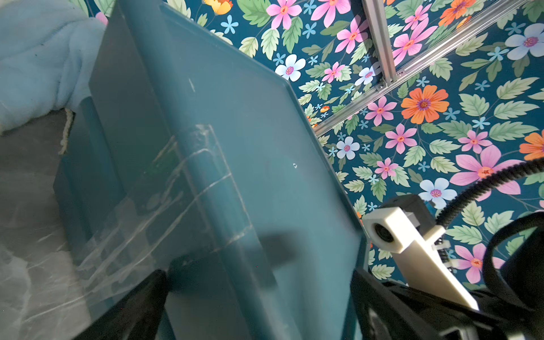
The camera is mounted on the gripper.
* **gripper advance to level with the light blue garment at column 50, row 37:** 16.3 centimeters
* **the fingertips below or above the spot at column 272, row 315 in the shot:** above
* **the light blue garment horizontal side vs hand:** left
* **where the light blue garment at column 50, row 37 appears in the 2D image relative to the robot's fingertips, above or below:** above
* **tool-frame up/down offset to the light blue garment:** up: 11.6 centimeters
